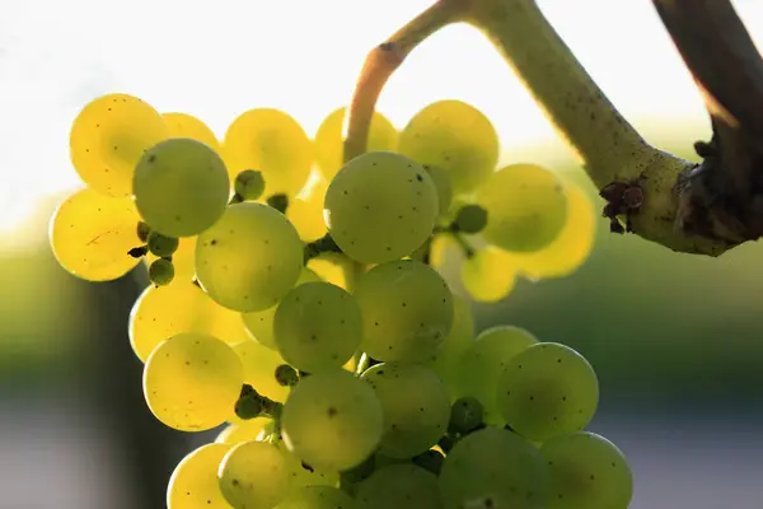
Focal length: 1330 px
camera-to-translucent grape near (380, 206) distance	17.0 cm
the yellow grape near (113, 141) depth (from camera)	18.2 cm
direct distance the yellow grape near (113, 141)–the translucent grape near (380, 206)	3.9 cm
point (740, 145) depth from viewpoint	14.8 cm
point (515, 14) depth	17.6 cm
measured depth of point (433, 152)	19.5 cm
sensor-to-point (626, 167) distance	16.9 cm
